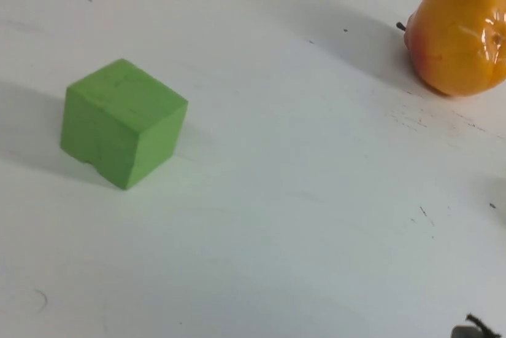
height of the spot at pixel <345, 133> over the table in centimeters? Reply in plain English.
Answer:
Its height is 0.0 centimetres.
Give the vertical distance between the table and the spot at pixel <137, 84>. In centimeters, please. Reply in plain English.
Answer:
Its height is 3.5 centimetres.
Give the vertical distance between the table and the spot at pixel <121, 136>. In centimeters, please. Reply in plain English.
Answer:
Its height is 2.7 centimetres.
